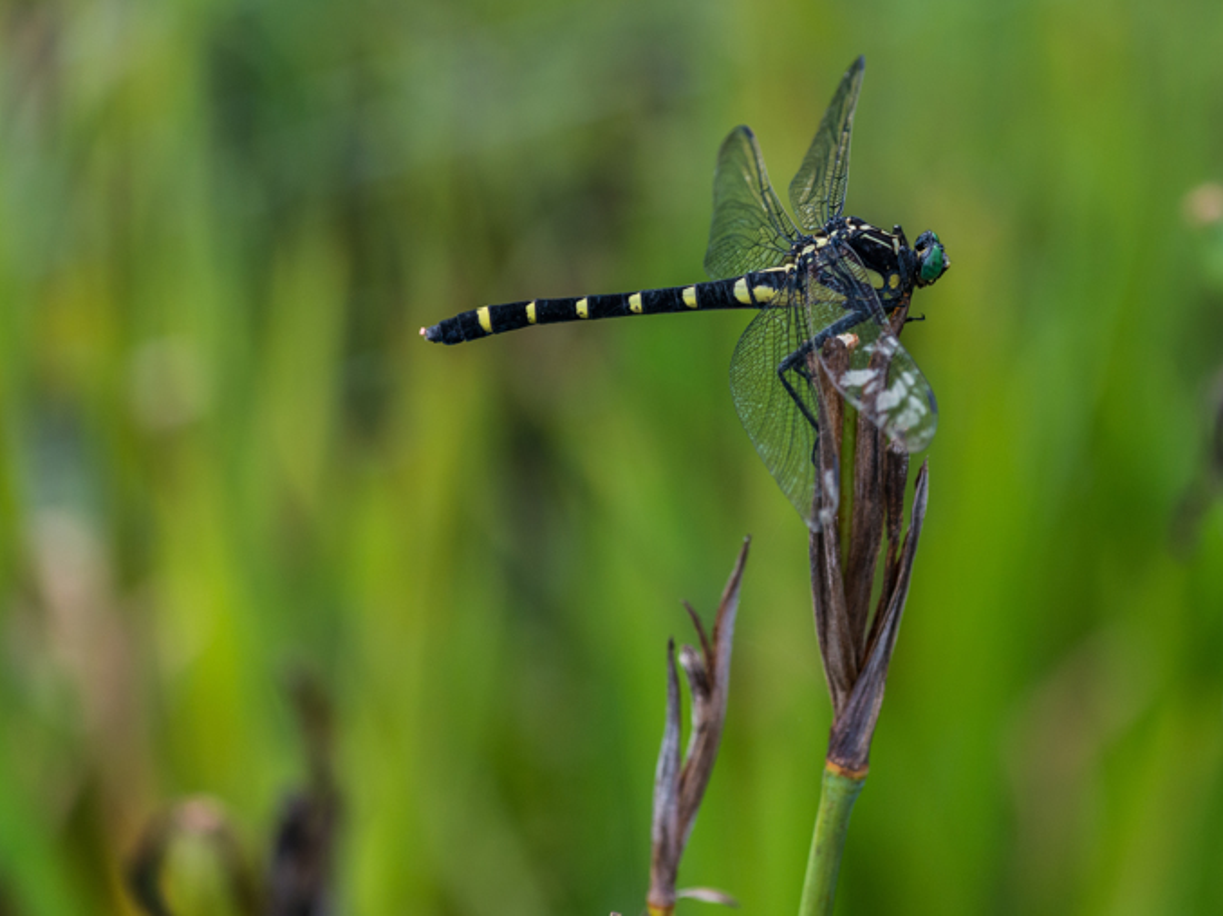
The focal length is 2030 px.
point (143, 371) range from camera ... 35.2 cm
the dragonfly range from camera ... 26.6 cm
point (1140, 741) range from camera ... 29.3 cm
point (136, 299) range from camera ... 36.3 cm
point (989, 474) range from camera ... 30.3 cm
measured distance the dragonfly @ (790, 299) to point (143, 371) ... 14.4 cm
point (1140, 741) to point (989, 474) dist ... 4.4 cm
